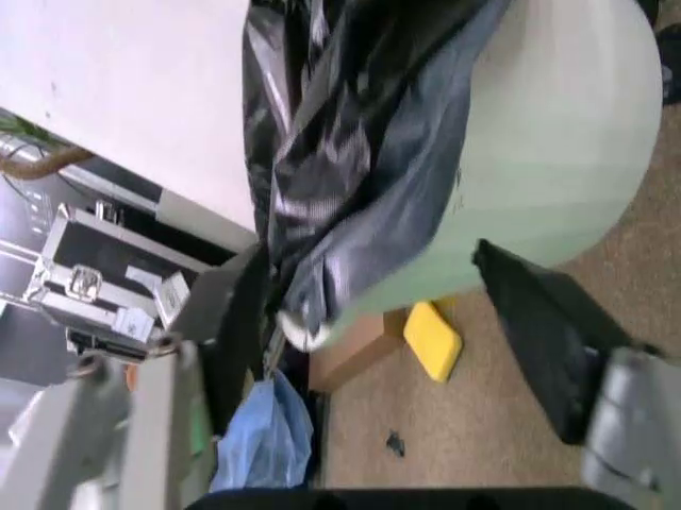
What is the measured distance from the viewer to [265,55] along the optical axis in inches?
11.04

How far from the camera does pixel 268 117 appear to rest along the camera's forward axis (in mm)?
310

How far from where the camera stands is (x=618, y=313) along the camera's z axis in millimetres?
380

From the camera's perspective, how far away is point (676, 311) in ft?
1.11

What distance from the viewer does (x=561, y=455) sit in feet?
1.30

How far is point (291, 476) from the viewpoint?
778mm

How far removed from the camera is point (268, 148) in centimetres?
32.7

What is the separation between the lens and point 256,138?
329 millimetres
